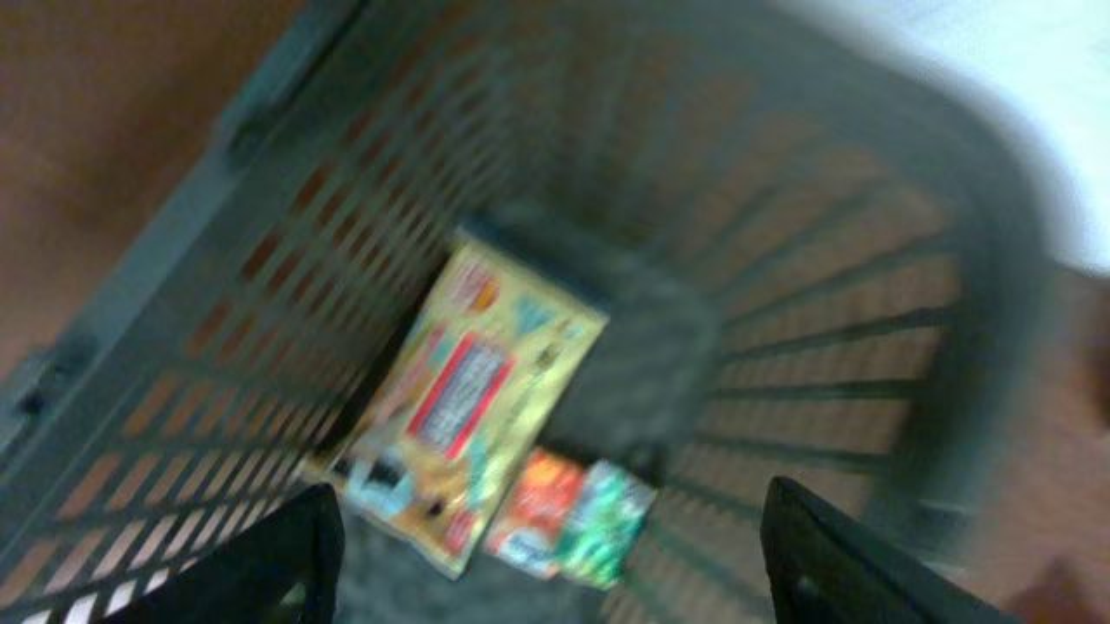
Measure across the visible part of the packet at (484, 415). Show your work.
Actual size ≈ 10.0 cm
Opposite edges: (399, 358), (530, 446)
Apparent size = sqrt((530 - 399)^2 + (446 - 358)^2) = 158 px
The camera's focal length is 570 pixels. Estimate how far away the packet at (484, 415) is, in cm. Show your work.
Depth = focal length * actual size / apparent size = 570 * 10.0 / 158 = 36.1 cm
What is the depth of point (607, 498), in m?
0.357
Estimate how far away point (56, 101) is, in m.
0.389
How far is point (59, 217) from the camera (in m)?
0.377
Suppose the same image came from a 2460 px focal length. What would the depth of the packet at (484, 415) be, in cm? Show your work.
Depth = focal length * actual size / apparent size = 2460 * 10.0 / 158 = 155.7 cm
